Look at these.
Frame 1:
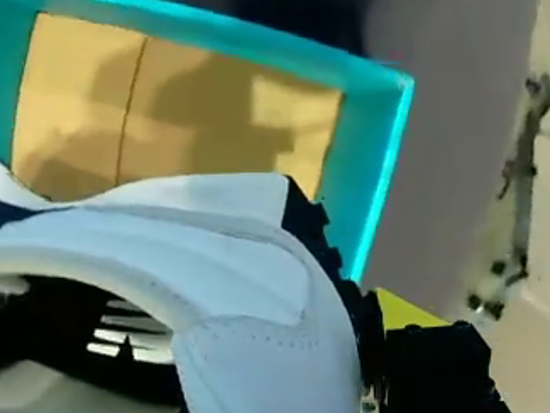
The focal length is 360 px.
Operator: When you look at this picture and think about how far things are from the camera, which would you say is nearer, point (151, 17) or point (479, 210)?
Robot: point (151, 17)
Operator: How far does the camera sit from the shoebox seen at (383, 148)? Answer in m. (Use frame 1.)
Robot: 0.234 m
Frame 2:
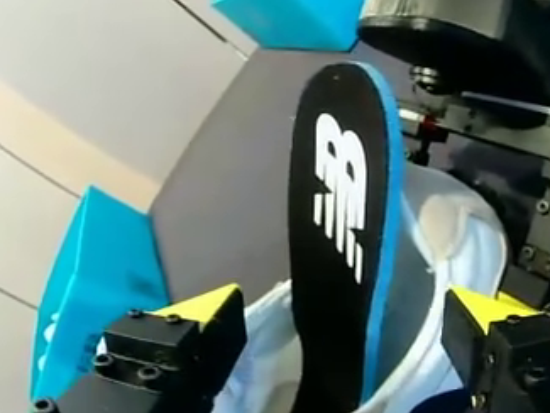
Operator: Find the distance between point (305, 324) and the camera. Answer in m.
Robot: 0.166 m
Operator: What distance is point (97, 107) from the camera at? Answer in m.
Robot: 1.626 m
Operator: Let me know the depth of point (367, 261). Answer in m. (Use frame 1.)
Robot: 0.414 m
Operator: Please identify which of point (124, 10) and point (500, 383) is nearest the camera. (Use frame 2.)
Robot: point (500, 383)
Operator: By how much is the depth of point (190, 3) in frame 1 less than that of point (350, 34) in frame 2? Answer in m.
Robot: 0.086 m
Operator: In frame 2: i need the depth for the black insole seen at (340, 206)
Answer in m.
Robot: 0.130 m
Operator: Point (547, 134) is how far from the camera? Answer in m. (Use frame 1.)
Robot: 1.046 m
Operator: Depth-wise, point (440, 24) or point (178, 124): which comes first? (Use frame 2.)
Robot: point (440, 24)
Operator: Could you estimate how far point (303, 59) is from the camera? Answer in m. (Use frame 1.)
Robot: 0.244 m
